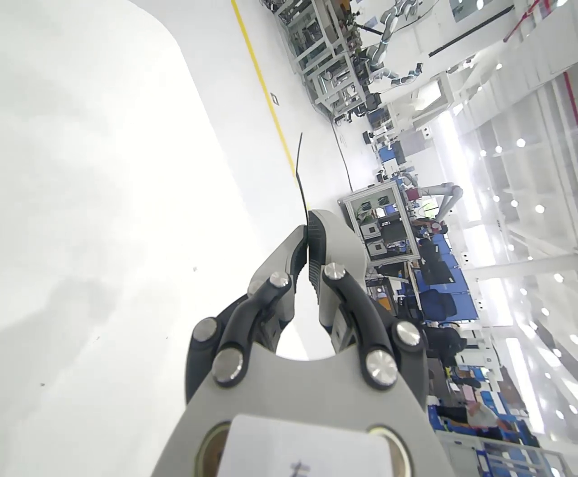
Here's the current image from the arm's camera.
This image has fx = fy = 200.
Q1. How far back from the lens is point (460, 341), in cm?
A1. Around 334 cm.

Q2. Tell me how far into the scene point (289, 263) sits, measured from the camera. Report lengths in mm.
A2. I'd say 97 mm.

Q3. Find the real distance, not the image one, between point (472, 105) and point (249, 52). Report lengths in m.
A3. That's roughly 6.63 m.

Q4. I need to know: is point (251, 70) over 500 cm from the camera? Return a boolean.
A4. False

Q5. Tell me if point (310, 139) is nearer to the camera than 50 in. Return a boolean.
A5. False

